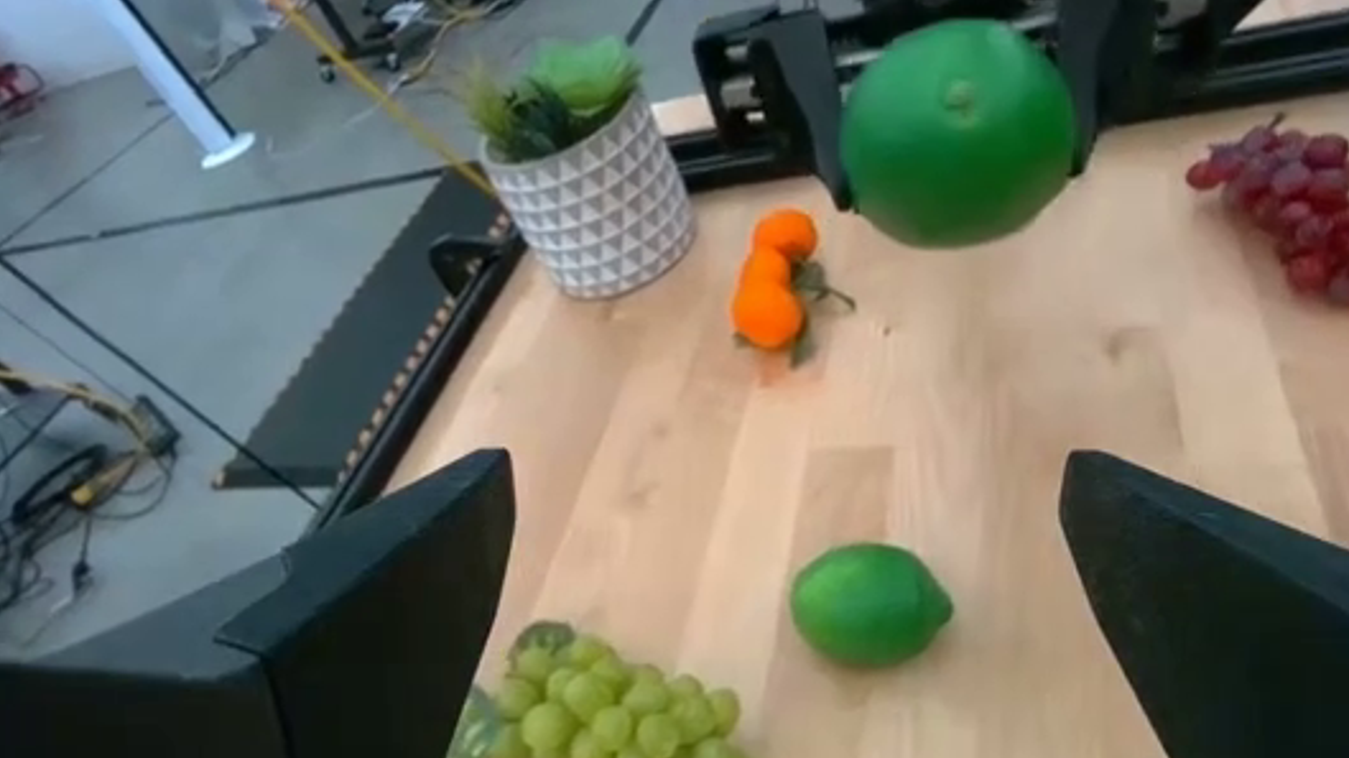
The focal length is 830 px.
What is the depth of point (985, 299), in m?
0.51
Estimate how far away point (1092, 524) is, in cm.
10.0
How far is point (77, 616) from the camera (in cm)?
200.8
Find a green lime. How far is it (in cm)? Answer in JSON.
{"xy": [870, 606], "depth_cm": 35.0}
